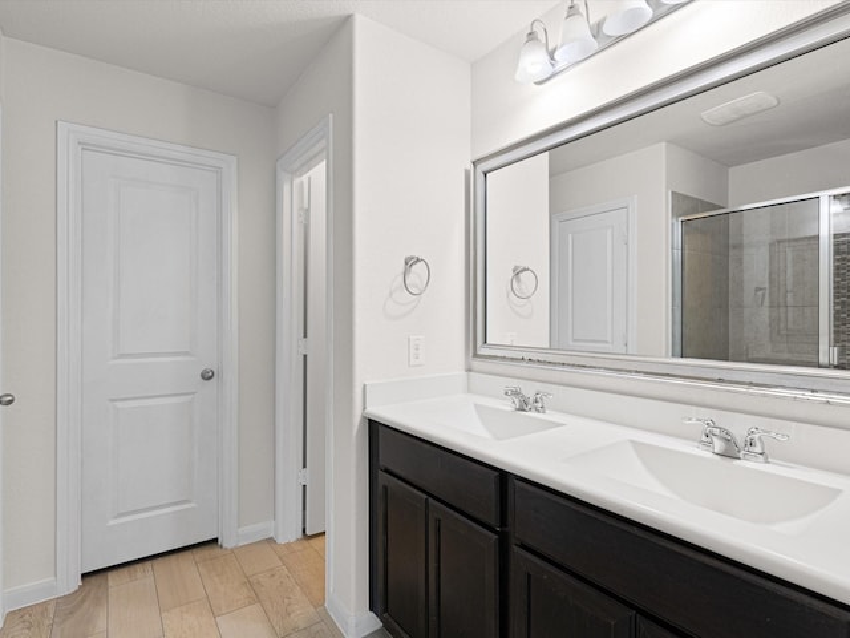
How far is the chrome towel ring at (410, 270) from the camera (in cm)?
192.6
